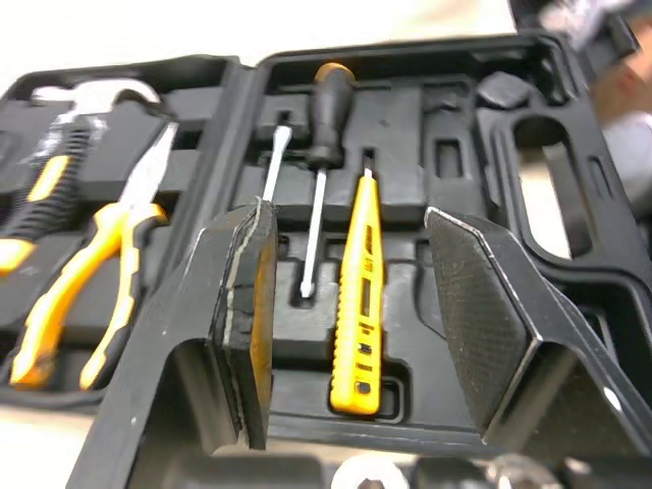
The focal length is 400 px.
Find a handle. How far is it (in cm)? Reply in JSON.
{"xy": [146, 218], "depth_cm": 20.6}
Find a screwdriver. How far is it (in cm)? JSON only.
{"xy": [331, 97], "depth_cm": 23.6}
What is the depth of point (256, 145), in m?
0.237
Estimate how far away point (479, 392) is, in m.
0.073
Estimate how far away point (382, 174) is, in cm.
20.8
